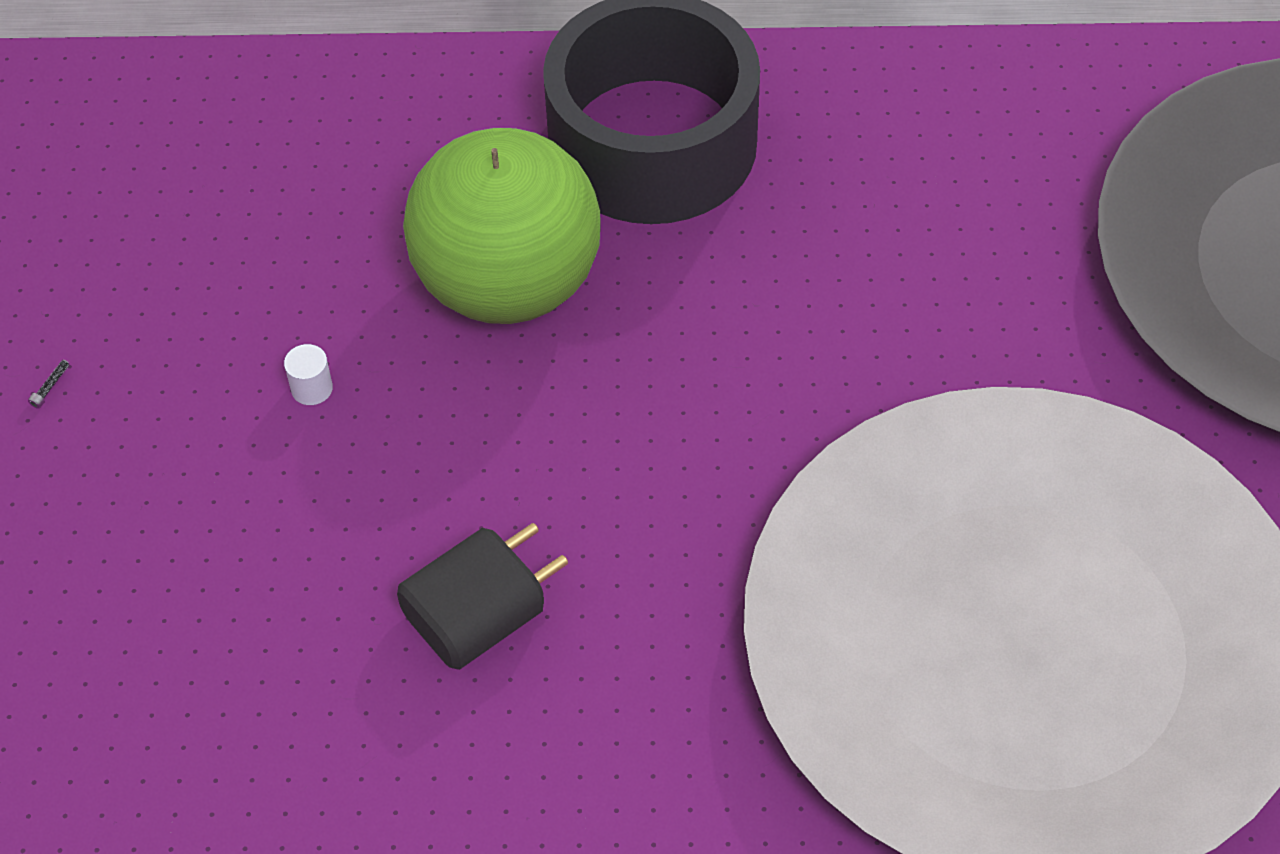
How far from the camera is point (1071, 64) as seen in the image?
101.8cm

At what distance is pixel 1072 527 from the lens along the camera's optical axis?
2.869 ft

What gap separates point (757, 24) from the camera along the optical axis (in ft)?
7.12

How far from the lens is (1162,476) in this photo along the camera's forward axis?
2.867 ft

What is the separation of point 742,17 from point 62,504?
1398 mm

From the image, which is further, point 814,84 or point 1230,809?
point 814,84

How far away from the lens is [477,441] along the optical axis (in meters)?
0.91

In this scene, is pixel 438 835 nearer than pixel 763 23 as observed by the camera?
Yes

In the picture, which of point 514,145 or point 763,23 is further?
point 763,23

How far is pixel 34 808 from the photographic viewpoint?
81.9cm

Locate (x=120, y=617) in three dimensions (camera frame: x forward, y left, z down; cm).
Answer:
(86.3, 20.4, 7.5)

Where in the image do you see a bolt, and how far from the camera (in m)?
(48, 385), 0.921 m

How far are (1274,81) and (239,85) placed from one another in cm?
47.2

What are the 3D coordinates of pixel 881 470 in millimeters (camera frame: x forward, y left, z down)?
(879, -97, 17)

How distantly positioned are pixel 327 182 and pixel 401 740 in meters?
0.28

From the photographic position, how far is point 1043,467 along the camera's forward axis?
0.88m

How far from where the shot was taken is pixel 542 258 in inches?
34.97

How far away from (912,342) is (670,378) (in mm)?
104
